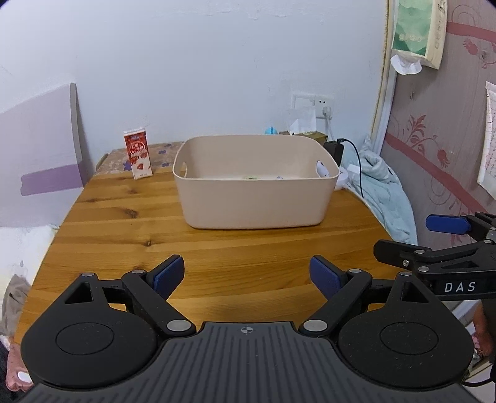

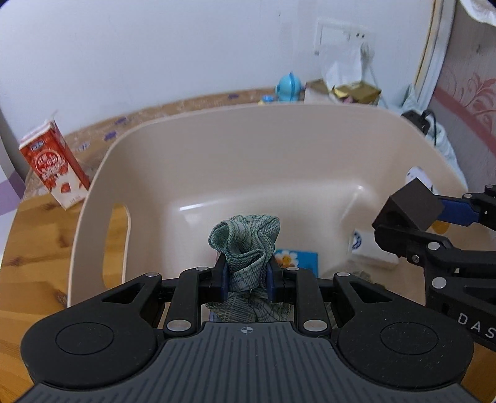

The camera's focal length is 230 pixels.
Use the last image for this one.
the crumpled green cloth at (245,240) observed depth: 14 centimetres
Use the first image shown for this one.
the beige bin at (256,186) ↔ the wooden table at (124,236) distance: 28 centimetres
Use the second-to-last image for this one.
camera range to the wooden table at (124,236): 41 centimetres
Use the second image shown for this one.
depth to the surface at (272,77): 47 centimetres
